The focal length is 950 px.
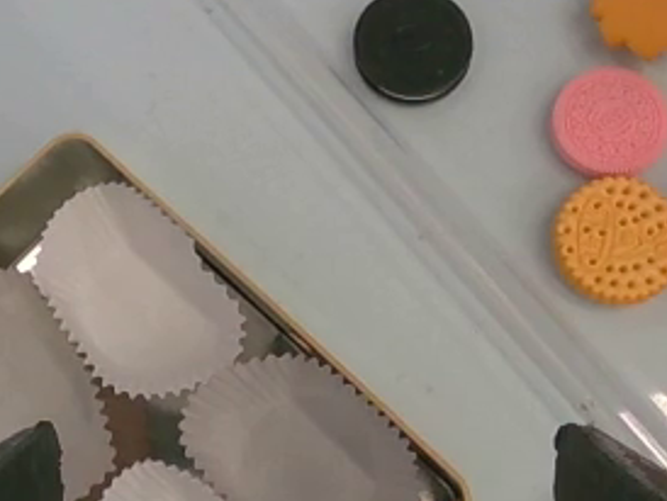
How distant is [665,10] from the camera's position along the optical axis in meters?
0.371

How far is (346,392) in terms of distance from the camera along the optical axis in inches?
12.44

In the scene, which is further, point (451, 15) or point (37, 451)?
point (451, 15)

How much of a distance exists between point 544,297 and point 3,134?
0.224 meters

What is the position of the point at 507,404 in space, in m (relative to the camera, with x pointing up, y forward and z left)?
(-0.057, 0.345, -0.063)

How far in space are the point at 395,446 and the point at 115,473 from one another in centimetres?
9.8

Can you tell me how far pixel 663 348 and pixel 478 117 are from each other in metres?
0.113

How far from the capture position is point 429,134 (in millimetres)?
378

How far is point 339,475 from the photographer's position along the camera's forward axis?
334 millimetres

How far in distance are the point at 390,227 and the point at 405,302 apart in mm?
30

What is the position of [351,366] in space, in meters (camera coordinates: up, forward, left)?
(-0.043, 0.352, -0.007)

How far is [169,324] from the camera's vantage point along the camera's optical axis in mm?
335

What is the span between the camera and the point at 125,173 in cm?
33.0

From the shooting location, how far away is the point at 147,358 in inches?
12.96

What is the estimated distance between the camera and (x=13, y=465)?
0.410ft

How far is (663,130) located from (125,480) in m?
0.236

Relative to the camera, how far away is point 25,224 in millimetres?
344

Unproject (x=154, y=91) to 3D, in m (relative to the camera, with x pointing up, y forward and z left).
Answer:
(0.063, 0.390, 0.072)

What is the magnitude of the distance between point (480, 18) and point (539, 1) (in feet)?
0.080
